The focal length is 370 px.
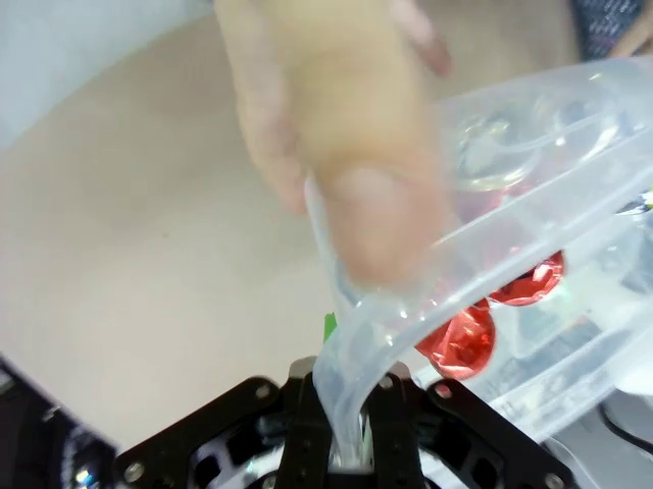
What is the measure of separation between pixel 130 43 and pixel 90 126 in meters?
0.083

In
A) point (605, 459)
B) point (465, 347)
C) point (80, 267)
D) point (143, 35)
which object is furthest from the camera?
point (605, 459)

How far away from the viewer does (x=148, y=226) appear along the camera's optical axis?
0.340 meters

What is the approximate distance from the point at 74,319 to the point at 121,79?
10.87 inches

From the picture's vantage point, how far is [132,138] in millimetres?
293

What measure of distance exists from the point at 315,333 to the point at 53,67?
433 millimetres

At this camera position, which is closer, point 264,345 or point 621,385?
point 264,345

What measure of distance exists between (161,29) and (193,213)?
0.591 feet

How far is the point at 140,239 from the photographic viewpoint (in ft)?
1.128

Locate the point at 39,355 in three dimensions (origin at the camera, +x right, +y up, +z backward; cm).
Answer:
(-37.6, -13.8, -36.6)

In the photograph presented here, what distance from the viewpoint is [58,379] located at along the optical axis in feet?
1.290

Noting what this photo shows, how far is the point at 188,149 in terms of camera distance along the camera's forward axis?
0.316 meters

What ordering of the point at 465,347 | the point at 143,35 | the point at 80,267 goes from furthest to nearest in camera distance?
1. the point at 80,267
2. the point at 143,35
3. the point at 465,347

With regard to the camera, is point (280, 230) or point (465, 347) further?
point (280, 230)

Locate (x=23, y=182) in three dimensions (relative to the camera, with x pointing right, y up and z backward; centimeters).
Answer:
(-29.8, 6.6, -27.2)

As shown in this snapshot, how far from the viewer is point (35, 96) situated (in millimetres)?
241

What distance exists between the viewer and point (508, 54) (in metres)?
0.356

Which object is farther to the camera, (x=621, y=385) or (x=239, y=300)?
(x=621, y=385)

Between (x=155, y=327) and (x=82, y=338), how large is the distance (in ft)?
0.334

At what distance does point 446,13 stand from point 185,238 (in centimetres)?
35.8

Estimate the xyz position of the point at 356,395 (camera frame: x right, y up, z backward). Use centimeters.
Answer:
(0.9, -4.2, -10.0)

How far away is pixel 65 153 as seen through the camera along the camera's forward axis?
27.7 cm

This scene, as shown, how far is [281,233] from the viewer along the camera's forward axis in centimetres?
38.9
